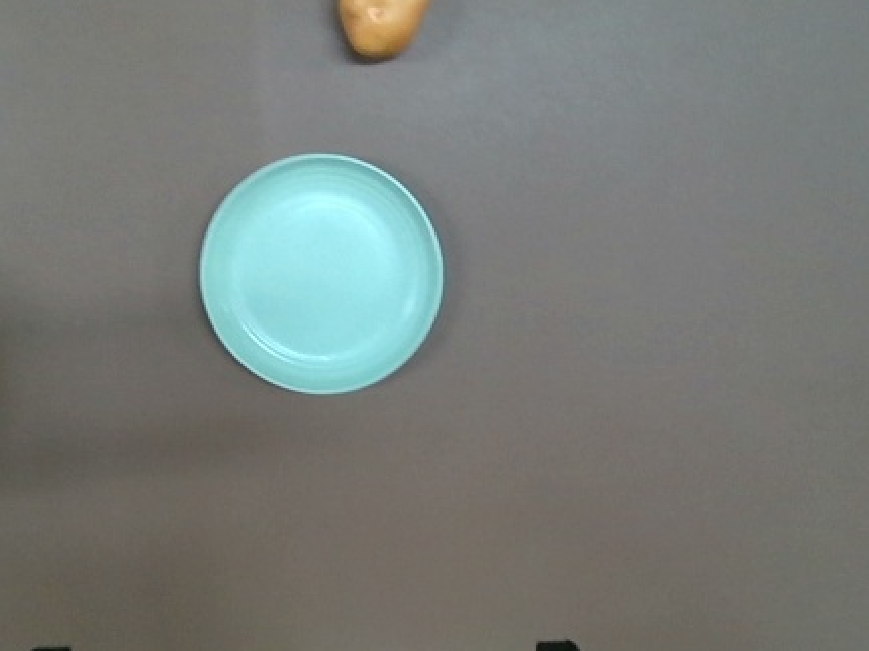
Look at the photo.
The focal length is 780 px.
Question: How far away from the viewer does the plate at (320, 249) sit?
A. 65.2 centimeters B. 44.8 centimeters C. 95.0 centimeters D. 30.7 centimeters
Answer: A

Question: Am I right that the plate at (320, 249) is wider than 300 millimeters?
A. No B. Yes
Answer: A

